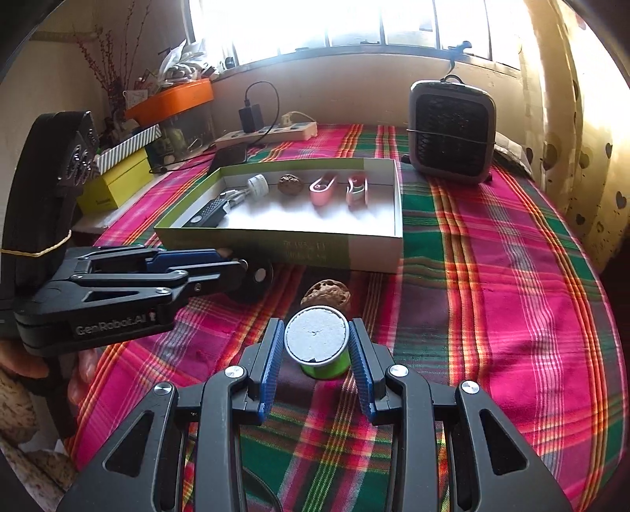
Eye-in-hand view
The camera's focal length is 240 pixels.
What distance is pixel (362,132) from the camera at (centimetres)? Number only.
47.2
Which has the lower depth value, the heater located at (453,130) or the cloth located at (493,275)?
cloth
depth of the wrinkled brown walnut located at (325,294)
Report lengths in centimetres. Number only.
14.8
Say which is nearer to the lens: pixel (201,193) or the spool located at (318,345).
spool located at (318,345)
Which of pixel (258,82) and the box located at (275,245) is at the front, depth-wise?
box located at (275,245)
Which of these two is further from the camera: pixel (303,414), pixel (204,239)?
pixel (204,239)
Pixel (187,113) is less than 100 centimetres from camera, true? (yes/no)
yes
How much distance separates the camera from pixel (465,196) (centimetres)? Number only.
24.7
